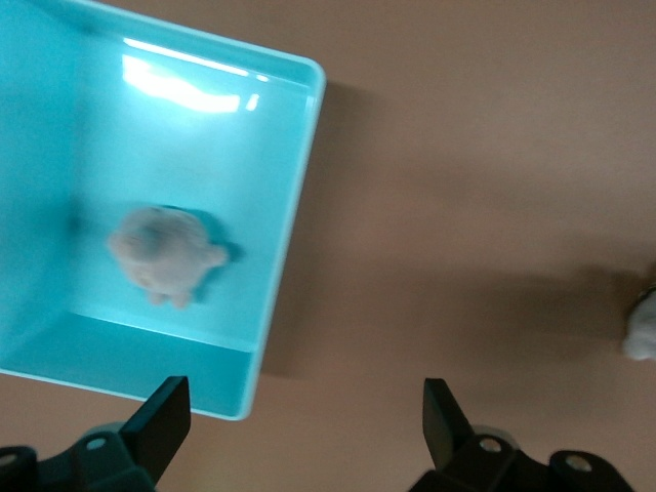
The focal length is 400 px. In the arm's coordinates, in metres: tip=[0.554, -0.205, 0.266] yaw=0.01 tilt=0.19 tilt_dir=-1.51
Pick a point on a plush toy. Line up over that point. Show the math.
Plush toy: at (162, 250)
Going straight down, the gripper lands at: (318, 239)
Error right in the image: about -0.138 m
Error up in the image: about 0.010 m (as if seen from straight overhead; perspective puts the point's pixel below the landing spot)
Image right, in the arm's axes = (cos(yaw), sin(yaw)) = (cos(0.01), sin(0.01)) = (1.000, 0.010)
Image up, in the arm's axes = (-sin(yaw), cos(yaw)) = (-0.010, 1.000)
Move = error right * image right + error up * image up = -0.138 * (1.000, 0.010) + 0.010 * (-0.010, 1.000) = (-0.138, 0.009) m
Target = tip + move = (0.554, -0.205) + (-0.138, 0.009) = (0.416, -0.196) m
Length of the move = sqrt((-0.138)^2 + 0.009^2) = 0.138 m
Already lined up (within 0.02 m)? 0.138 >= 0.02, so no
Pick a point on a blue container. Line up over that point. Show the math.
Blue container: at (130, 112)
Going straight down, the gripper lands at: (318, 239)
Error right in the image: about -0.177 m
Error up in the image: about 0.133 m
Image right, in the arm's axes = (cos(yaw), sin(yaw)) = (cos(0.01), sin(0.01)) = (1.000, 0.010)
Image up, in the arm's axes = (-sin(yaw), cos(yaw)) = (-0.010, 1.000)
Move = error right * image right + error up * image up = -0.177 * (1.000, 0.010) + 0.133 * (-0.010, 1.000) = (-0.178, 0.131) m
Target = tip + move = (0.554, -0.205) + (-0.178, 0.131) = (0.376, -0.074) m
Length of the move = sqrt((-0.178)^2 + 0.131^2) = 0.221 m
Already lined up (within 0.02 m)? 0.221 >= 0.02, so no
